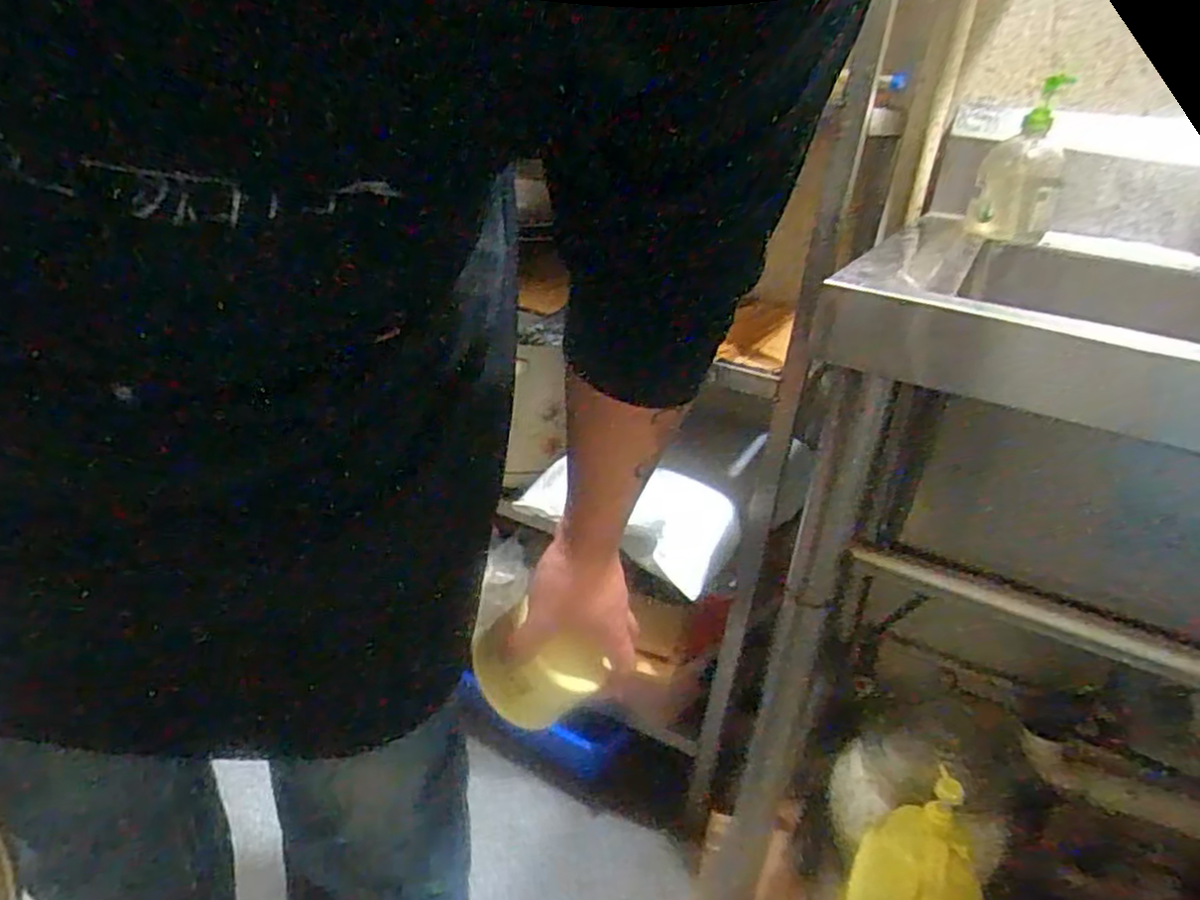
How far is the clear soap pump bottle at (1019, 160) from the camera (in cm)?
86.0
